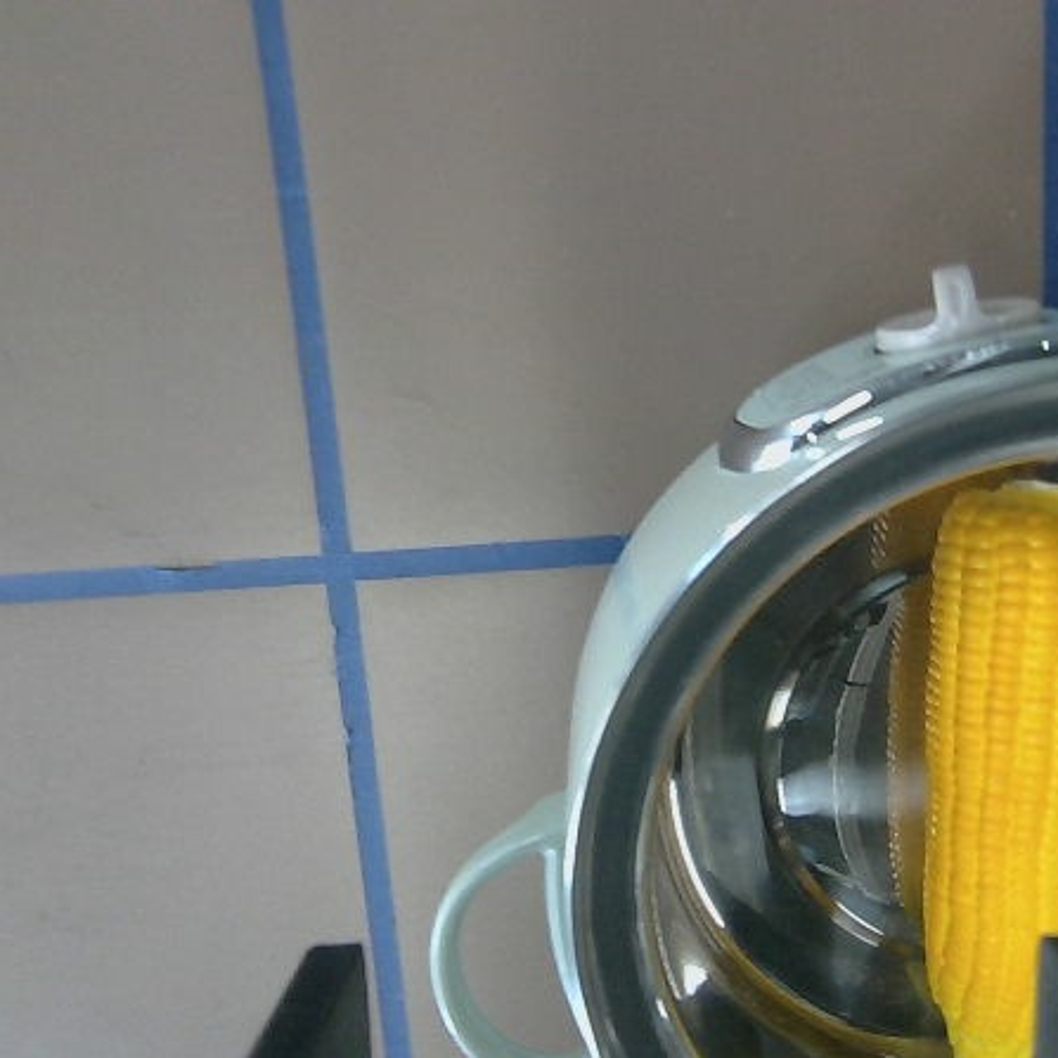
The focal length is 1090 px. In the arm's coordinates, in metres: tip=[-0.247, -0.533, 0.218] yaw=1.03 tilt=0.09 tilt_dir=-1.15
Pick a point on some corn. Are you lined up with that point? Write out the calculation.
Corn: pixel (1035, 557)
Spot straight below the gripper: (681, 761)
Offset right in the image ≈ 0.087 m
Offset up in the image ≈ 0.040 m
Image right, in the arm's axes = (cos(yaw), sin(yaw)) = (cos(1.03), sin(1.03)) = (0.515, 0.857)
Image up, in the arm's axes = (-sin(yaw), cos(yaw)) = (-0.857, 0.515)
Move = offset right × image right + offset up × image up = 0.087 × (0.515, 0.857) + 0.040 × (-0.857, 0.515) = (0.011, 0.095) m
New position = tip + move = (-0.247, -0.533) + (0.011, 0.095) = (-0.236, -0.438) m
Distance to move = √(0.011² + 0.095²) = 0.096 m
Lined up (within 0.02 m)? 0.096 ≥ 0.02, so no
